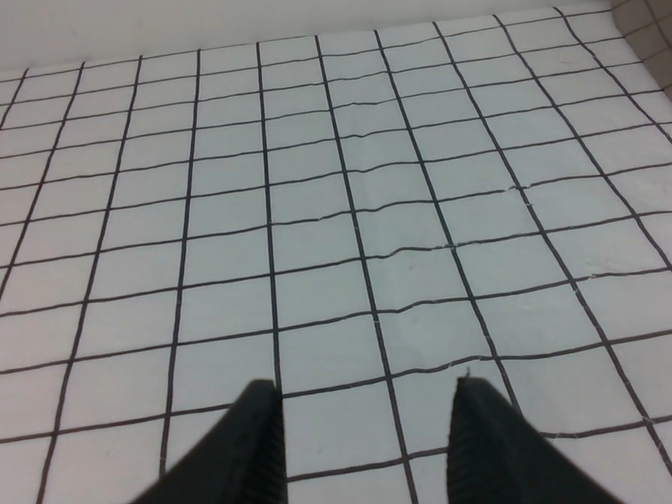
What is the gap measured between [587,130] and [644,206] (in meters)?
0.079

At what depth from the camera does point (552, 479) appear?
82 mm

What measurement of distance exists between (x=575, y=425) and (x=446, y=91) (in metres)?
0.272

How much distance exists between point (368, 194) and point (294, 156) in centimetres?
6.6

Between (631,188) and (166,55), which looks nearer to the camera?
(631,188)

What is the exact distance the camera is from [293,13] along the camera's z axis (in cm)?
54.4

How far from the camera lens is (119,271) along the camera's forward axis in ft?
1.194

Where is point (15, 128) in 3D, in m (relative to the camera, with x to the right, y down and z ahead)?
(-0.229, -0.088, 0.492)

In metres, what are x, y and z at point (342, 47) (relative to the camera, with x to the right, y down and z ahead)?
(0.005, -0.161, 0.535)

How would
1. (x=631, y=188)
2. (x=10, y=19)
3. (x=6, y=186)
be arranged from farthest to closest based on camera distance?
(x=10, y=19)
(x=6, y=186)
(x=631, y=188)

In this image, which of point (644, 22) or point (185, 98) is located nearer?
point (644, 22)

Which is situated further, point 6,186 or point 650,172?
point 6,186

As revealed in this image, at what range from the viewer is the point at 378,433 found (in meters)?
0.272

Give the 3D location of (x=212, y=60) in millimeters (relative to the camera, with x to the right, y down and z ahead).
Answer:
(-98, -153, 543)

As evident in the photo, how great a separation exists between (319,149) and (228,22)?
7.16 inches

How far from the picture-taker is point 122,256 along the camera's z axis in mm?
373

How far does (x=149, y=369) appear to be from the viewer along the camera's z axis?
311mm

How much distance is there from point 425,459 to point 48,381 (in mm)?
175

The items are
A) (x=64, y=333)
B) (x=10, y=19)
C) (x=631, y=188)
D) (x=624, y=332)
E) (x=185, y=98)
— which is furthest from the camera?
(x=10, y=19)

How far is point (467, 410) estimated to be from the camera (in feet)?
0.336

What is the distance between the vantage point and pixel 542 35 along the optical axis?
515 mm

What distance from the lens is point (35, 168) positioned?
450 mm

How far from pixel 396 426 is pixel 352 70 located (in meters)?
0.311
